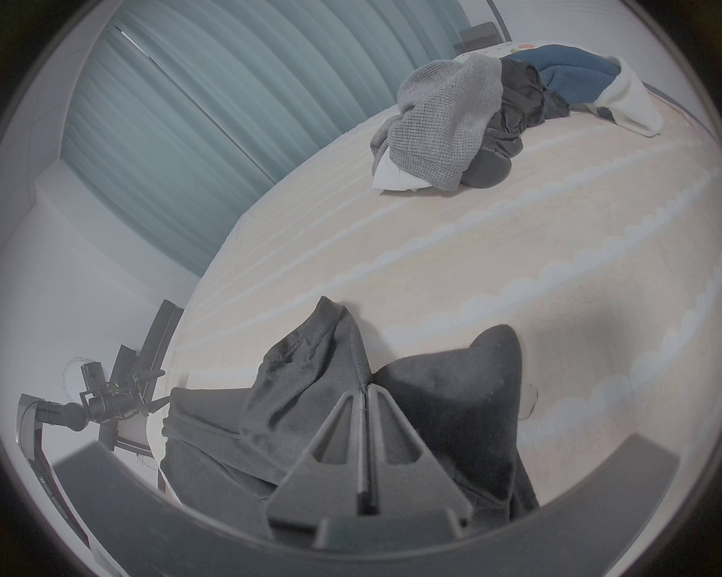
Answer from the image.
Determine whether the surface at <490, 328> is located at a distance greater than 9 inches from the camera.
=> No.
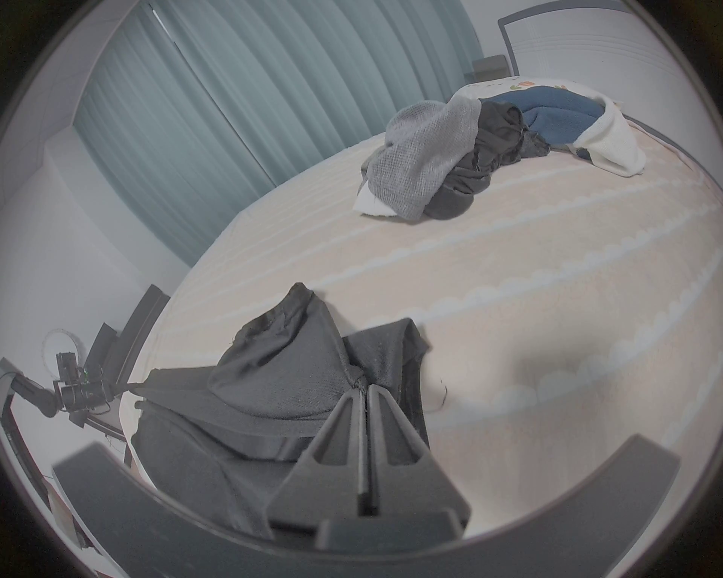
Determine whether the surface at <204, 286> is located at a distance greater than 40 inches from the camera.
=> No.
